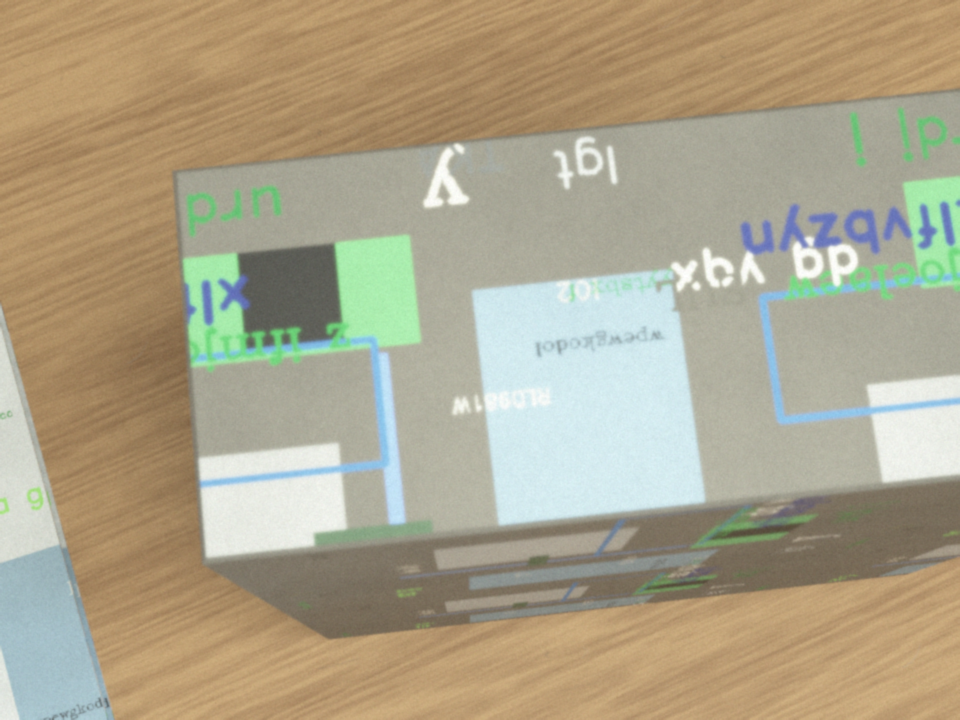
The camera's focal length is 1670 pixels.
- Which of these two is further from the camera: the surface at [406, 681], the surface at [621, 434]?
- I think the surface at [406, 681].
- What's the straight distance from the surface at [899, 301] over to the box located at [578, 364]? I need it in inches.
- Estimated: 1.9 inches.
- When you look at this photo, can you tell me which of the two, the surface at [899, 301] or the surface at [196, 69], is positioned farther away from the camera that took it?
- The surface at [196, 69], by depth.
